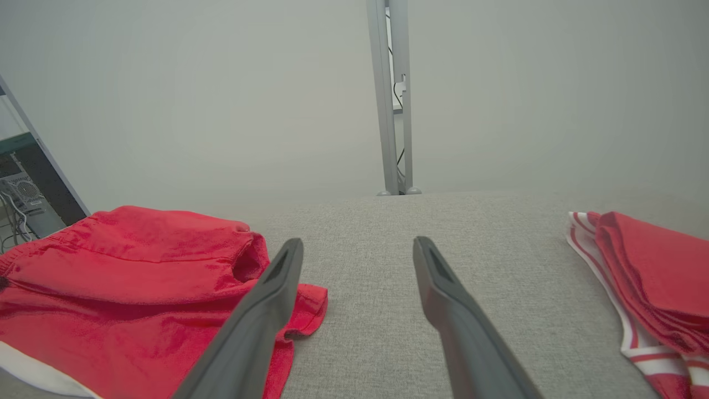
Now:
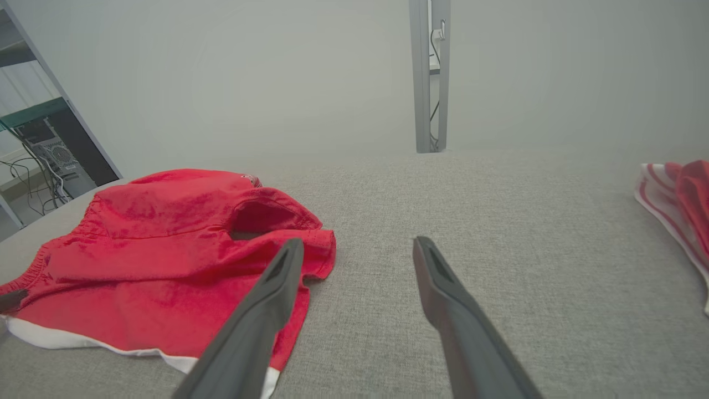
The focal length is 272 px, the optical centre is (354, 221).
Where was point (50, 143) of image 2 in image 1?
[15, 178]
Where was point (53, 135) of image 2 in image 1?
[19, 170]
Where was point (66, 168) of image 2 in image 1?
[30, 204]
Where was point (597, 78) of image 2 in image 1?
[542, 125]
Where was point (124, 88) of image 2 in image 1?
[97, 128]
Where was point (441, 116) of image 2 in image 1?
[407, 161]
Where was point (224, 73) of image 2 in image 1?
[199, 117]
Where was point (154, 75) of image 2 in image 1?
[128, 116]
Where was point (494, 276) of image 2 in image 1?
hidden
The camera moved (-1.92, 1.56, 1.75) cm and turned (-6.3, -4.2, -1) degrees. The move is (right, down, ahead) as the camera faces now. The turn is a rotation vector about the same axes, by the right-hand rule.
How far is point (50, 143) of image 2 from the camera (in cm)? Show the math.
Same point in image 1: (15, 178)
Lens distortion: too large to triangulate
Estimated depth ≈ 109.6 cm
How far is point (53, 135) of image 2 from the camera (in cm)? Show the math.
Same point in image 1: (19, 170)
Lens distortion: too large to triangulate
Estimated depth ≈ 109.9 cm
